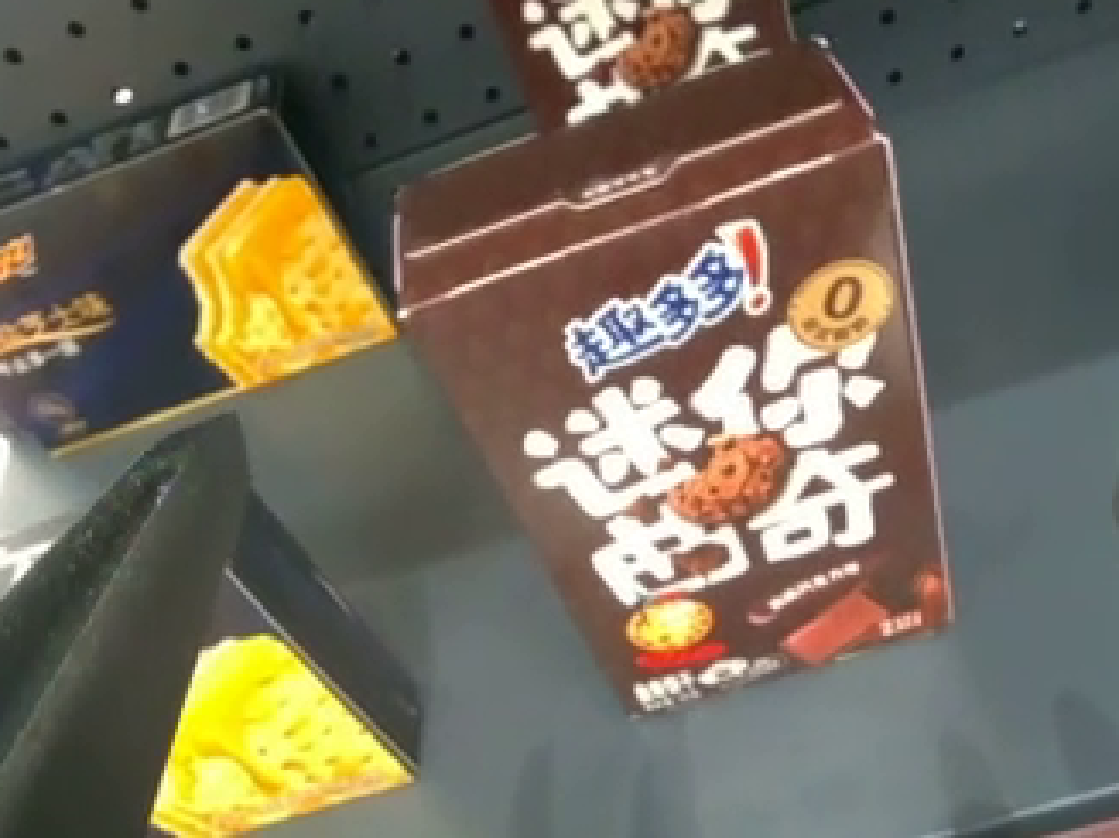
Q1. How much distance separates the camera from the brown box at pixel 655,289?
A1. 202 millimeters

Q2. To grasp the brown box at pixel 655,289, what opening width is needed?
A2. 87 millimeters

